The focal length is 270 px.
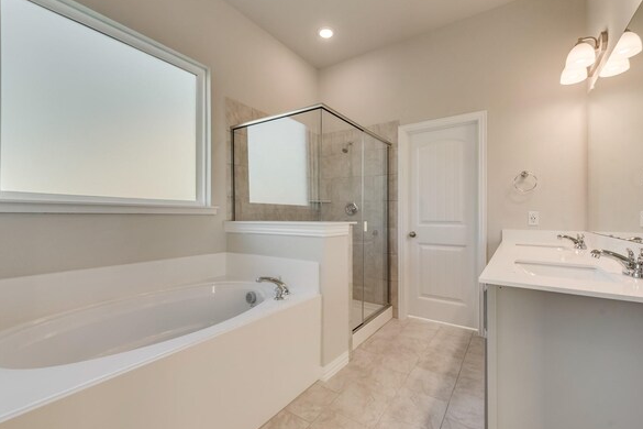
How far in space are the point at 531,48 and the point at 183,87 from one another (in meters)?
2.77

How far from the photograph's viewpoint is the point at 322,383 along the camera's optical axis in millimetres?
1711

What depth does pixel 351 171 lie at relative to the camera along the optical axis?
2.61m

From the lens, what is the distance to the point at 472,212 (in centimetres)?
244

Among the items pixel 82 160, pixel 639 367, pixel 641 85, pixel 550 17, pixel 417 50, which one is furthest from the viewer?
pixel 417 50

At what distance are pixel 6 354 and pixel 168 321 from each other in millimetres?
734

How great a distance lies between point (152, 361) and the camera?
38.6 inches

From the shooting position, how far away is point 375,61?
2979 mm

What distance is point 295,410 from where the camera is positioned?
1.47m

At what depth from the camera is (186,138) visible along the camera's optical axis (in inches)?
86.3

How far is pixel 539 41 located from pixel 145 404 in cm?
331

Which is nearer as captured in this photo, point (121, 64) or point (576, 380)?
point (576, 380)

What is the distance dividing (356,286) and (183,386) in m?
1.56

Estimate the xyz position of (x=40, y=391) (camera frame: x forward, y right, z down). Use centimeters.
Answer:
(81, -80, 50)

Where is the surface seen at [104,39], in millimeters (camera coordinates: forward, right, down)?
(1764, -1332, -1082)

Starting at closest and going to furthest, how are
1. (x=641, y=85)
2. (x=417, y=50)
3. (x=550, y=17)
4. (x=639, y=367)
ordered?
(x=639, y=367)
(x=641, y=85)
(x=550, y=17)
(x=417, y=50)

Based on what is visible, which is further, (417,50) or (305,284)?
(417,50)

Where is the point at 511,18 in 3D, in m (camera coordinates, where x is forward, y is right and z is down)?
(2.27, 1.60, -1.64)

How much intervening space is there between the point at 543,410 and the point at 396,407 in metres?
0.71

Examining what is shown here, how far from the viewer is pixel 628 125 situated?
1343mm

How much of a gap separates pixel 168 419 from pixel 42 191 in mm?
1368

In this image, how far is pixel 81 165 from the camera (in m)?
1.66

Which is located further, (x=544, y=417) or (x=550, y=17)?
(x=550, y=17)
